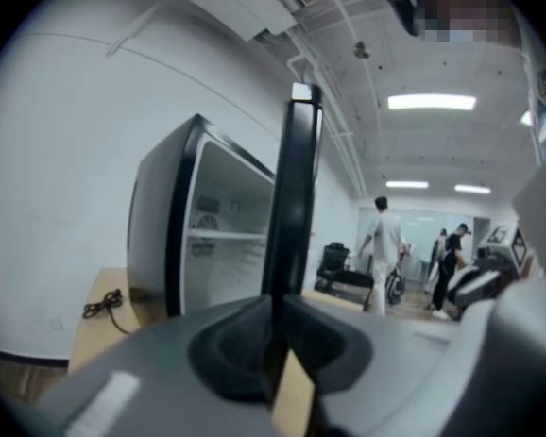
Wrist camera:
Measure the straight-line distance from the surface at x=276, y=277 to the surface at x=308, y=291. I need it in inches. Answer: about 30.6 inches
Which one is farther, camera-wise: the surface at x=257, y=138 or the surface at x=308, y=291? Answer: the surface at x=257, y=138
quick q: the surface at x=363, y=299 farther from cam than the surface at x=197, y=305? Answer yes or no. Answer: yes
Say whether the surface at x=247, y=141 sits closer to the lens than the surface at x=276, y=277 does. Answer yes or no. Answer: no
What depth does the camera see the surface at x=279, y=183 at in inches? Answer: about 4.5 inches
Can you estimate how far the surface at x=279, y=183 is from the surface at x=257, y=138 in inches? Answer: about 57.3 inches
